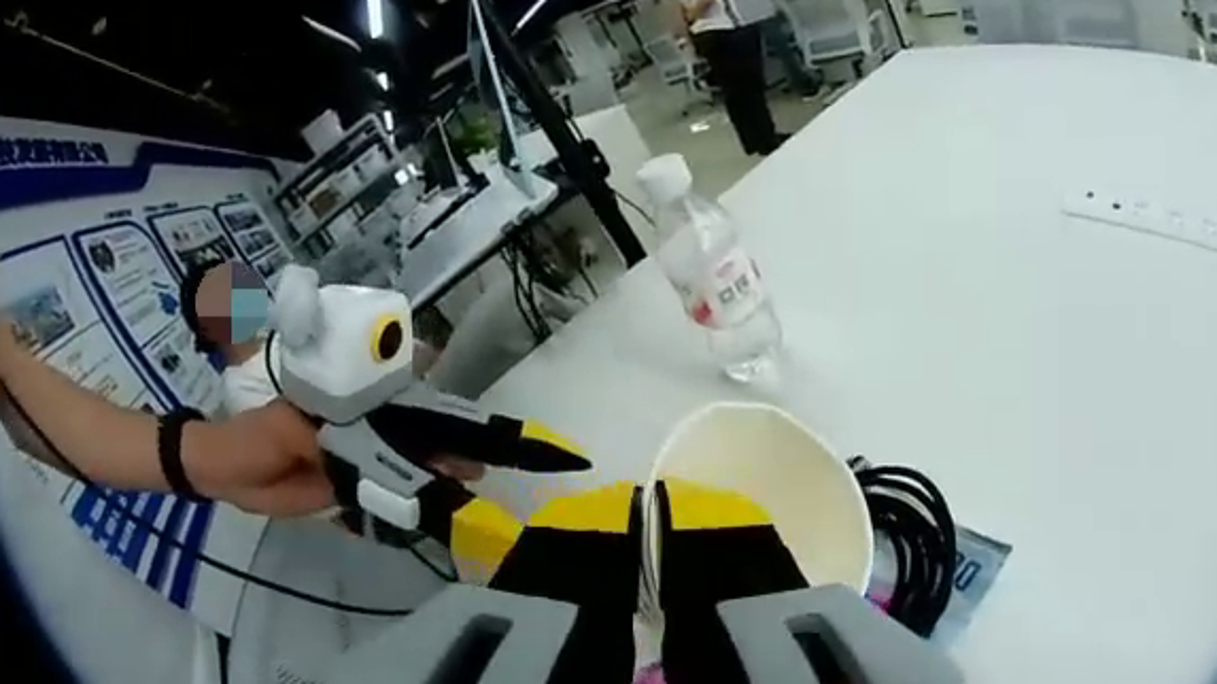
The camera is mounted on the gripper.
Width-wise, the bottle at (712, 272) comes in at 5.0 centimetres.
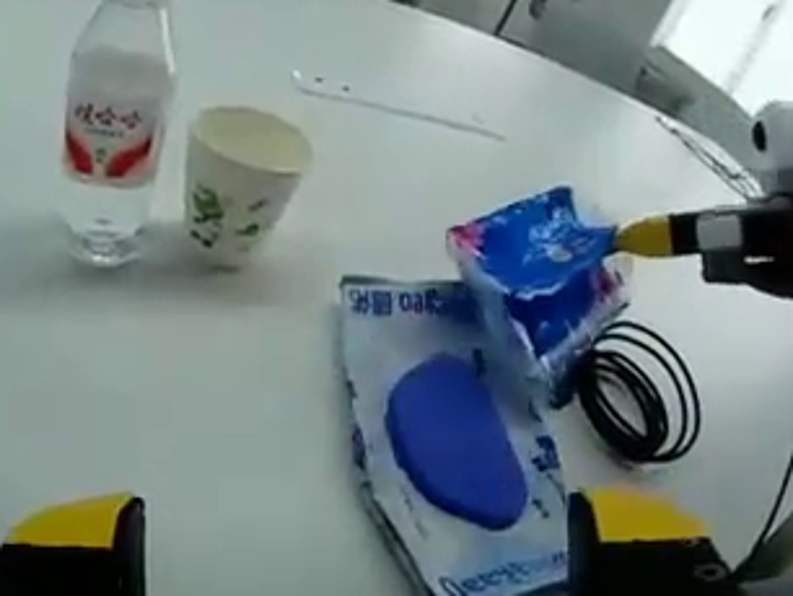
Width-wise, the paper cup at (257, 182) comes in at 6.0 centimetres.
